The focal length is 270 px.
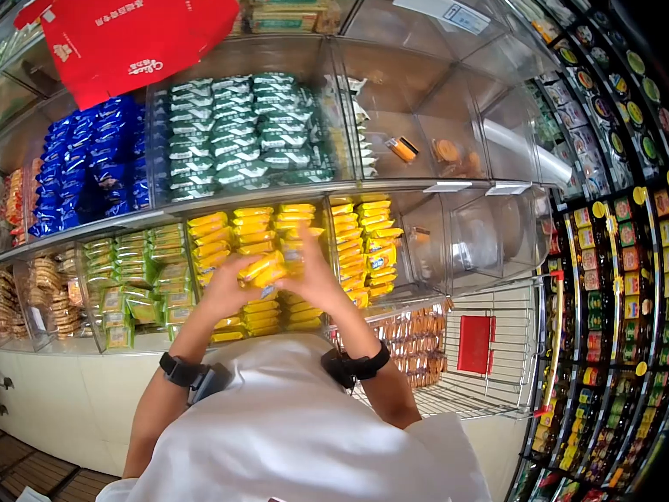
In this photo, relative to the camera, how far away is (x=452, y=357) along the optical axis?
93.9 cm

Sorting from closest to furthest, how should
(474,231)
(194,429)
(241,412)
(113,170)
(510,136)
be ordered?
(194,429)
(241,412)
(113,170)
(510,136)
(474,231)

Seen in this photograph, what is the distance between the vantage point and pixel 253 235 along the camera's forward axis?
0.510 meters

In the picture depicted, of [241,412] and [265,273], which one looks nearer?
[241,412]

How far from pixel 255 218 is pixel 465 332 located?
86.3cm

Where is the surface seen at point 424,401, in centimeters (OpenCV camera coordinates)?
(33.9, 53.0, 80.7)

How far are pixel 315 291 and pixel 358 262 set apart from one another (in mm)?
262

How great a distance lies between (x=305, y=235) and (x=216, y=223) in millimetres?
214

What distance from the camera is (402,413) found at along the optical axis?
33.8 centimetres

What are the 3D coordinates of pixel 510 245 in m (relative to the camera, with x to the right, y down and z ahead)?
(0.749, -0.029, 0.943)

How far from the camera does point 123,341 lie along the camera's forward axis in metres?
0.446

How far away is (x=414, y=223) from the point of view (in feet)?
2.752

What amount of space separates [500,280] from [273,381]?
79.0 cm

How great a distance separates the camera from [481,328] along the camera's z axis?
0.847 meters

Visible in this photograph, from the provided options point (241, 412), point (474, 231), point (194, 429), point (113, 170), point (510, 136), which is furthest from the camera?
point (474, 231)

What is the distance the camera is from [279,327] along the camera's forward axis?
0.552 m

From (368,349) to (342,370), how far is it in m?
0.070

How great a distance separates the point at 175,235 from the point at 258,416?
42.1cm

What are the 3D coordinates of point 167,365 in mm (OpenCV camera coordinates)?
(-210, 147, 268)

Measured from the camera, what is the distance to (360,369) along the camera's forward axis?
371mm

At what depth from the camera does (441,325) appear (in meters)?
1.001

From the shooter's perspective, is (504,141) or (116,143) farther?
(504,141)
